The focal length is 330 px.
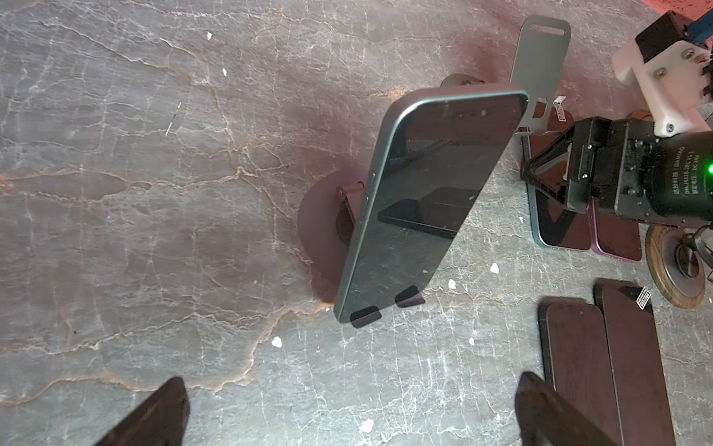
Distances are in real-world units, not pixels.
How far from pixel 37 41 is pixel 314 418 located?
279mm

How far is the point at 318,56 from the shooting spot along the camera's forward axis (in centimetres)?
27.0

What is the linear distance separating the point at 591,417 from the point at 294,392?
0.254 meters

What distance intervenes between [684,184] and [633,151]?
36 millimetres

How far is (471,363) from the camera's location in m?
0.264

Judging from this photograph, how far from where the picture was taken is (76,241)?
0.185m

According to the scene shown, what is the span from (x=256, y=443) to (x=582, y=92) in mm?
477

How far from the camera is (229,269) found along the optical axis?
8.36 inches

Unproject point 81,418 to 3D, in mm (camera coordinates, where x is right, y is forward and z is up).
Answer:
(-141, 172, -93)

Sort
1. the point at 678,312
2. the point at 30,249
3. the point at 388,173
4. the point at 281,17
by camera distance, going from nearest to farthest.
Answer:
the point at 388,173 < the point at 30,249 < the point at 281,17 < the point at 678,312

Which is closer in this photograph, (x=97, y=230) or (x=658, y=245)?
(x=97, y=230)

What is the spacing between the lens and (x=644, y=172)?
0.239 meters

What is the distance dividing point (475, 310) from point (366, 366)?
4.07 inches

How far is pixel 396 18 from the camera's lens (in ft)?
1.027

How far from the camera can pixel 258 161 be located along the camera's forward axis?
233mm

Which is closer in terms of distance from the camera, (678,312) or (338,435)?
(338,435)

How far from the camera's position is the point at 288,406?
0.209 meters

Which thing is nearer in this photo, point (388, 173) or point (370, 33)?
point (388, 173)

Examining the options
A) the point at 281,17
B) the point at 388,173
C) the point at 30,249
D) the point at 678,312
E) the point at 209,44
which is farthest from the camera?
the point at 678,312

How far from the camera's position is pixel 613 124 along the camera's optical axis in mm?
247

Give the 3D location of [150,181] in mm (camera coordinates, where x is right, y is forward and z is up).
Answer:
(-130, 205, 25)

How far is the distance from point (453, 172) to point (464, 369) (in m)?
0.173

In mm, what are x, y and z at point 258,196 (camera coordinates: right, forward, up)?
(-68, 228, 18)
